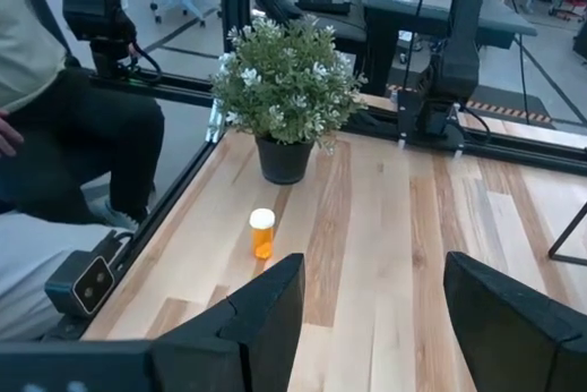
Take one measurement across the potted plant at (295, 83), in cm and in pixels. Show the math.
Actual size ≈ 16.1 cm
Endpoints: (234, 126), (341, 53)
Apparent size = √((341 - 234)² + (126 - 53)²) = 130 px
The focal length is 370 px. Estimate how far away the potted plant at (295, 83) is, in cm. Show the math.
Depth = focal length × actual size / apparent size = 370 × 16.1 / 130 = 45.8 cm
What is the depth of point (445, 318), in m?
0.41
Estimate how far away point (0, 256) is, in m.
0.59
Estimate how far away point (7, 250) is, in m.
0.60
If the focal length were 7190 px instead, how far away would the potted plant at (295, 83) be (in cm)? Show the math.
Depth = focal length × actual size / apparent size = 7190 × 16.1 / 130 = 890.5 cm
